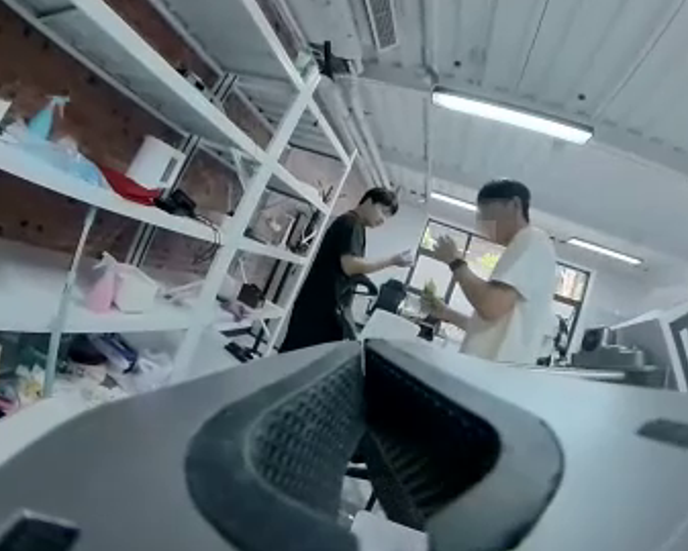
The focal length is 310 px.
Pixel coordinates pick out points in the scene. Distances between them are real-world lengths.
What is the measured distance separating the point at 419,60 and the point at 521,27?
0.909m

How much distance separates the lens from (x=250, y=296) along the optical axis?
1.954m

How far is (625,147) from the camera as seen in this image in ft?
5.732

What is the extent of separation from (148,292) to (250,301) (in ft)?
2.815

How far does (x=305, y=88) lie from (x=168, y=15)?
785 mm

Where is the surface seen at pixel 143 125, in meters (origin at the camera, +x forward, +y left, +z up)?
(1.280, 1.034, 0.699)

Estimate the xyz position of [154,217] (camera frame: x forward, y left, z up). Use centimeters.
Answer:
(94.3, 64.1, 16.6)

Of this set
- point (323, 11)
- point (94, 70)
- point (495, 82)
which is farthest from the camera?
point (495, 82)

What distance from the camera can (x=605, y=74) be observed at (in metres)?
1.375

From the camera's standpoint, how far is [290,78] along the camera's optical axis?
123.5cm

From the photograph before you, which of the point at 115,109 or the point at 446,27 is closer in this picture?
the point at 115,109

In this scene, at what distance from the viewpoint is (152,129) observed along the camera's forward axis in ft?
4.369

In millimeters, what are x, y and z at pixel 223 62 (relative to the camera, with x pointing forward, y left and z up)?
(1367, 695, 1138)

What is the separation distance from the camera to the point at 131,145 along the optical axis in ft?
4.213

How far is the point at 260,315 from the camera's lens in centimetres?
197.4

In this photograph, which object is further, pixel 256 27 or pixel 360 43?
pixel 360 43

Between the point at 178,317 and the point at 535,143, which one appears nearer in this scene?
the point at 178,317

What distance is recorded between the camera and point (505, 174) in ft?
11.147

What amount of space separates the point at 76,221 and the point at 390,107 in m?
2.952

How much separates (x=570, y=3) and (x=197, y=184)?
2.534 meters

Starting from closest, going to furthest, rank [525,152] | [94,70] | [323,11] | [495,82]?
[94,70] → [323,11] → [495,82] → [525,152]

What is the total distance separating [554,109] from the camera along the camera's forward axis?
1924 millimetres

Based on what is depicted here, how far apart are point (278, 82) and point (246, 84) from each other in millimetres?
347
